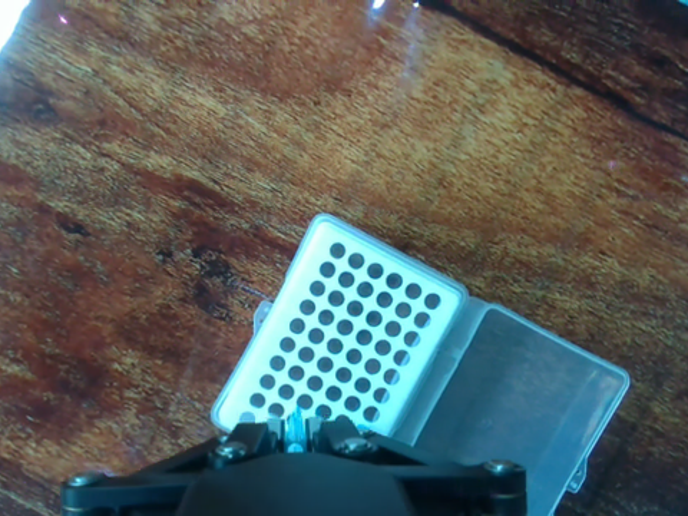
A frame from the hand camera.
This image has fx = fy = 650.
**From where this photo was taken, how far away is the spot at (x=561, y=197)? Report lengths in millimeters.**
375 mm

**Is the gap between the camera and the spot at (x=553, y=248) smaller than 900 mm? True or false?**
true

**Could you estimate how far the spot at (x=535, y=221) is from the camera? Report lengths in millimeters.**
375 mm

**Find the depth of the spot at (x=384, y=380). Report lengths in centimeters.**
32.0 cm

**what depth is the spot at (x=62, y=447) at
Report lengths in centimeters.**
37.7 cm

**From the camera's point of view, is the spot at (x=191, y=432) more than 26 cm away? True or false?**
true

